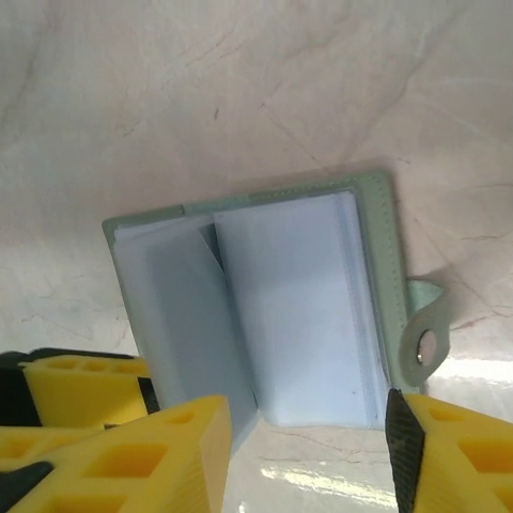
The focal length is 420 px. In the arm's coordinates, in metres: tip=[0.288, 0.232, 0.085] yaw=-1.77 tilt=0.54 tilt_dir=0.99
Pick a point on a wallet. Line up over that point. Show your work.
Wallet: at (289, 310)
Going straight down, the gripper lands at: (402, 309)
Offset right in the picture ≈ -0.044 m
Offset up in the picture ≈ -0.006 m
Picture right, in the arm's axes = (cos(yaw), sin(yaw)) = (cos(-1.77), sin(-1.77)) = (-0.198, -0.980)
Picture up, in the arm's axes = (-sin(yaw), cos(yaw)) = (0.980, -0.198)
Move = offset right × picture right + offset up × picture up = -0.044 × (-0.198, -0.980) + (-0.006) × (0.980, -0.198) = (0.003, 0.044) m
Goal = tip + move = (0.288, 0.232) + (0.003, 0.044) = (0.291, 0.276) m
Distance to move = √(0.003² + 0.044²) = 0.044 m
Lined up to begin with (within 0.02 m)? 0.044 ≥ 0.02, so no
